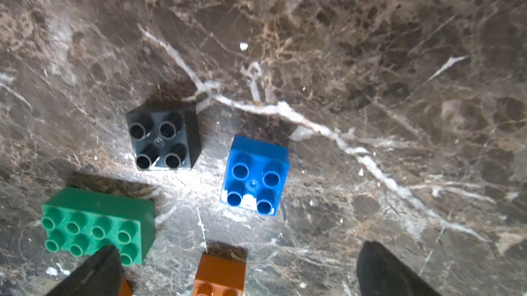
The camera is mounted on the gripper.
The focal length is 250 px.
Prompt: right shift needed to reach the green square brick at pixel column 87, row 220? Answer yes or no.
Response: No.

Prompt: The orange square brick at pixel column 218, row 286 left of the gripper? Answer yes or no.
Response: Yes.

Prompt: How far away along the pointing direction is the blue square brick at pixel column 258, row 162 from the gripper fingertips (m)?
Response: Something like 0.043 m.

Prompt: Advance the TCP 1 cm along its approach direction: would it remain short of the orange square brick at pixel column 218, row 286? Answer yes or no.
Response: Yes.

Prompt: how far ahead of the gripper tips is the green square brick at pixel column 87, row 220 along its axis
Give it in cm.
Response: It's 4.7 cm.

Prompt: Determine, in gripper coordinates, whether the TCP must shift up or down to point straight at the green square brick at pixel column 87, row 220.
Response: It's down.

